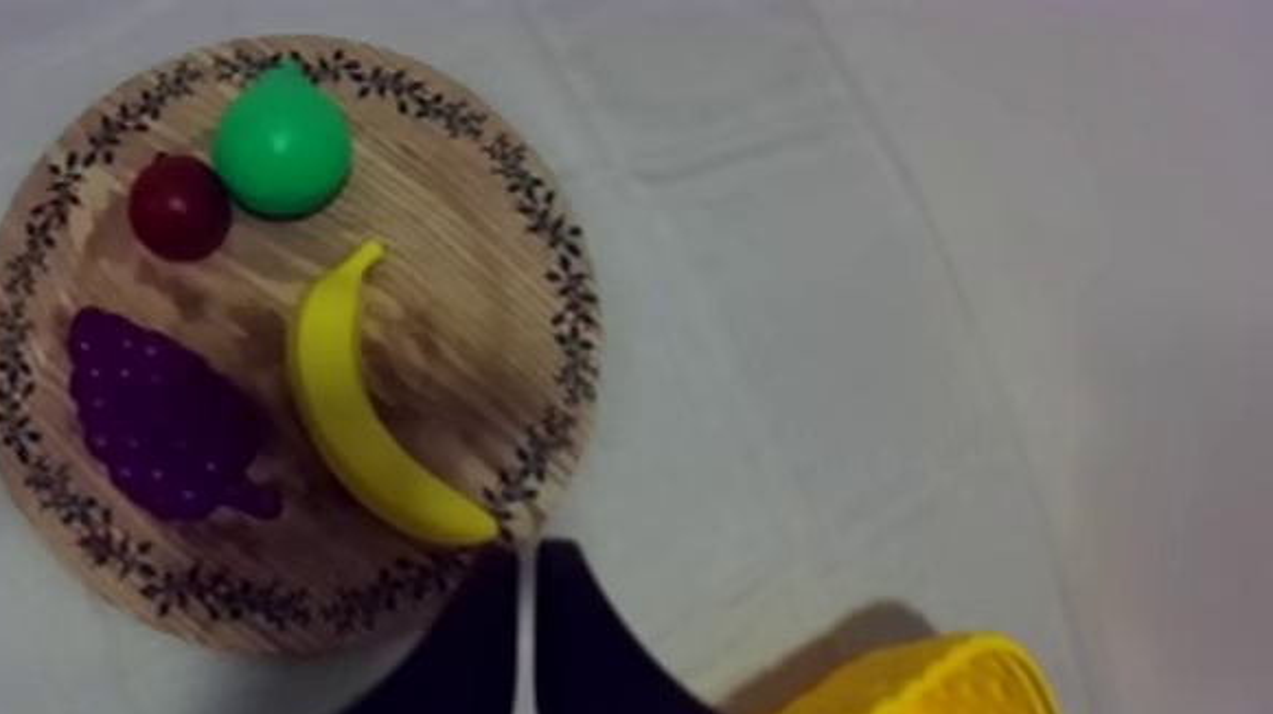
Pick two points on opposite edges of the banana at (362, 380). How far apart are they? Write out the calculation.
Physical size ≈ 12.6 cm
Opposite edges: (320, 278), (428, 542)
Size in the image = √((428 − 320)² + (542 − 278)²) = 285 px
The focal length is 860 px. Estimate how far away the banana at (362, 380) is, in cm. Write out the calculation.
Depth = focal length × physical size / size in the image = 860 × 12.6 / 285 = 38.0 cm
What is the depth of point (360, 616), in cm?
36.1
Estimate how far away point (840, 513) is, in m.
0.458
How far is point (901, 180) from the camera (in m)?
0.511
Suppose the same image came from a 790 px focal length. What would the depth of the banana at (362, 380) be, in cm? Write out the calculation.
Depth = focal length × physical size / size in the image = 790 × 12.6 / 285 = 34.9 cm
